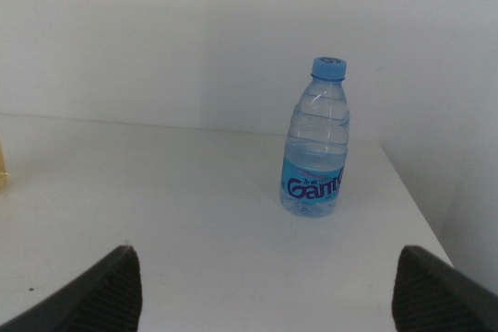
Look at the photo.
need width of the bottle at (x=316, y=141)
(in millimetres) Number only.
59
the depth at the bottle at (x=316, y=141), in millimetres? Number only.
407
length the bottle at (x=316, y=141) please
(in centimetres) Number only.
16
